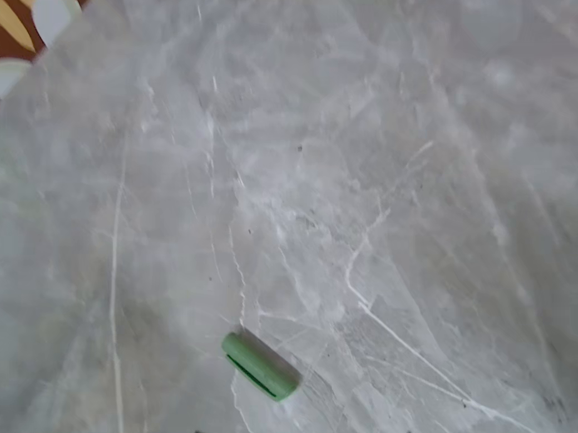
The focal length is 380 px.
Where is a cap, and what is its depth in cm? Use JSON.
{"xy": [261, 367], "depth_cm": 24.6}
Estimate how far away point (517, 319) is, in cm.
22.6
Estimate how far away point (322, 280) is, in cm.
26.6
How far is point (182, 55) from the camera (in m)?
0.390
